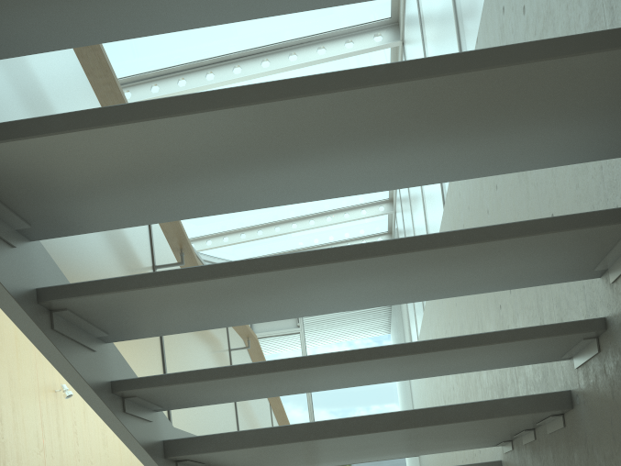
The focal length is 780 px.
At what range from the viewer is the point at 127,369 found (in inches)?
102

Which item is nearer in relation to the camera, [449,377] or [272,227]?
[449,377]

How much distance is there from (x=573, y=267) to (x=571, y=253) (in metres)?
0.14

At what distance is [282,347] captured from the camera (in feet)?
49.1

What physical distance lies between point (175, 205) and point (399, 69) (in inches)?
25.7

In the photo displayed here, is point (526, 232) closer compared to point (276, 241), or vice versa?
point (526, 232)

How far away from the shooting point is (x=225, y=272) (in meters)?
1.97

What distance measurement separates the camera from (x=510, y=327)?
3.85 metres

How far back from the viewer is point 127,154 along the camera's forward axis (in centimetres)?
168

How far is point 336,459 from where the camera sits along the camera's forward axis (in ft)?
12.8

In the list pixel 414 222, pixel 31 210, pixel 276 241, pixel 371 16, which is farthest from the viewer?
pixel 276 241

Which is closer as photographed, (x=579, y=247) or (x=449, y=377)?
(x=579, y=247)

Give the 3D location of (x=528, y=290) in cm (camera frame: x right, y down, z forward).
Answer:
(93, 24, 338)

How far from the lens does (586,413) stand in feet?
8.41

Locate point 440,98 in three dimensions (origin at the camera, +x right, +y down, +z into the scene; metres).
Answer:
(0.25, -0.24, 1.61)

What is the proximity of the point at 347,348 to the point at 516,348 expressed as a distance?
12.5m

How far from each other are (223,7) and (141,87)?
7766 mm

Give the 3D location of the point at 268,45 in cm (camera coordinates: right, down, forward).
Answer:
(-43, -184, 897)

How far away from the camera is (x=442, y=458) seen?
865 centimetres

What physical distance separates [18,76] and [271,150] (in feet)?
2.95

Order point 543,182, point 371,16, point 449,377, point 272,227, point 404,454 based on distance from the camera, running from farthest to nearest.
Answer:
point 272,227
point 371,16
point 449,377
point 404,454
point 543,182

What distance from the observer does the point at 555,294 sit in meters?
2.91

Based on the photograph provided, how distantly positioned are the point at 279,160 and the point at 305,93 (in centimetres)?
25
